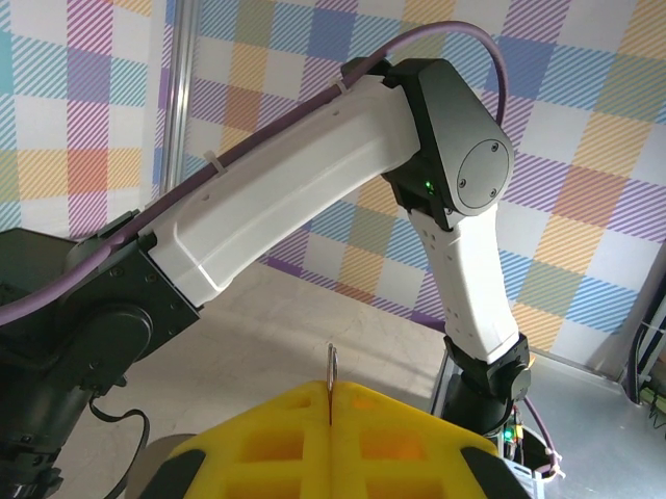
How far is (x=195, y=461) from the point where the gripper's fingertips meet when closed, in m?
0.038

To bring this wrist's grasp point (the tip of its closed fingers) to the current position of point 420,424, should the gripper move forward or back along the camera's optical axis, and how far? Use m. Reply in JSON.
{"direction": "back", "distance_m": 0.022}

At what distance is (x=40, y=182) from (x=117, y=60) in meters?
0.277

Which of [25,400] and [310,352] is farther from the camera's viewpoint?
[310,352]

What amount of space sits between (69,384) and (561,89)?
76.5cm

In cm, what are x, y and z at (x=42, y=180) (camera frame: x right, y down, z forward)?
(-51.1, -12.7, 72.6)

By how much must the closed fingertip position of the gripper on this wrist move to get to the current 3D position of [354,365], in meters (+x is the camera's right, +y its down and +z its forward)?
(0.039, 0.132, 0.504)

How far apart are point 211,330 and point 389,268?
15.76 inches

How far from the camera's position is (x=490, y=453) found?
6.3cm

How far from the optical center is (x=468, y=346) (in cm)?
42.9

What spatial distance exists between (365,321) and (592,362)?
1.394ft

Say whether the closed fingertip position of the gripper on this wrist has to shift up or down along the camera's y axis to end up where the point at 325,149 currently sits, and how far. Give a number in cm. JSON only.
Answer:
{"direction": "up", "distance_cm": 9.5}

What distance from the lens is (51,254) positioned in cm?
56.4

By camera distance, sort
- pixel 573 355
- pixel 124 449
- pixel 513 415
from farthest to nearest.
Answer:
pixel 573 355
pixel 513 415
pixel 124 449

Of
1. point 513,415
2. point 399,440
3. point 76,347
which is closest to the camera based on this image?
point 399,440

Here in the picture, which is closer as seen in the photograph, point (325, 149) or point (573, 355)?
point (325, 149)

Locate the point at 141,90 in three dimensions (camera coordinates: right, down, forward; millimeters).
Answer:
(-396, -341, 862)

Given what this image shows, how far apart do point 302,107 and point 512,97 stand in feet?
1.875

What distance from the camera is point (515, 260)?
752 mm

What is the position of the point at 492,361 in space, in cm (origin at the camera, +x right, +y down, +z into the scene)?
(17.3, 11.5, 42.4)

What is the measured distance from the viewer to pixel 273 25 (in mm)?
831

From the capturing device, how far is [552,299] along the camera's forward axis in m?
0.743

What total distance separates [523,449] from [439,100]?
0.467 metres

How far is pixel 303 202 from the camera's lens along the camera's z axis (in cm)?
24.6

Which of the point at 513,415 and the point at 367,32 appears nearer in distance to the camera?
the point at 513,415

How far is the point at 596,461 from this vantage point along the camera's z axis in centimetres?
51.1

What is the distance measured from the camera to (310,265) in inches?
36.53
